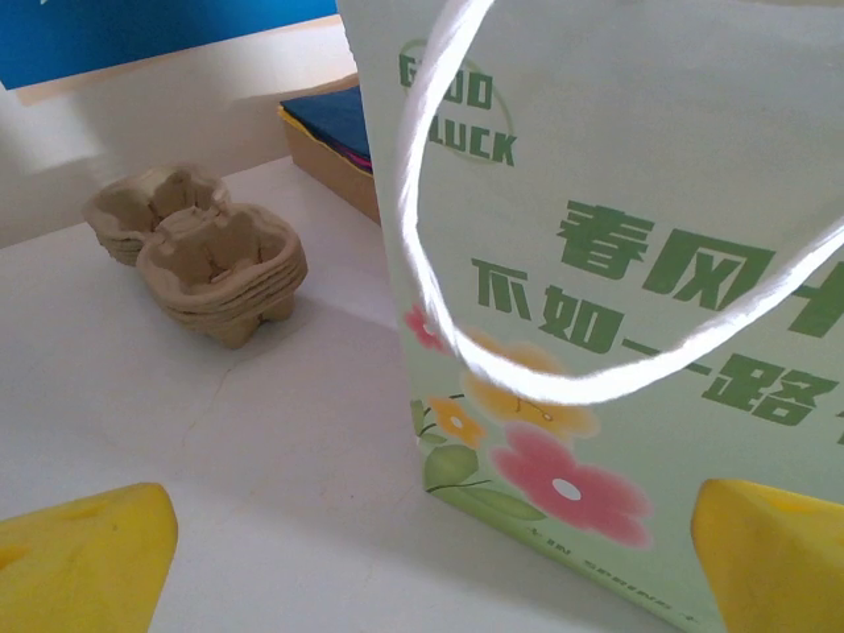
Q1. lateral offset of the bag seen at (634, 158) from the gripper fingers? A rough figure will do.
A1. Right 40 mm.

Q2. For the gripper to line up with the bag seen at (634, 158), what vertical move in the gripper's own frame is needed? A rough figure will do.
A2. Up 56 mm.

Q3. Measured only along the gripper's pointing direction, how far away from the fingertips is the bag seen at (634, 158)? A rough figure will do.
A3. Roughly 35 mm.

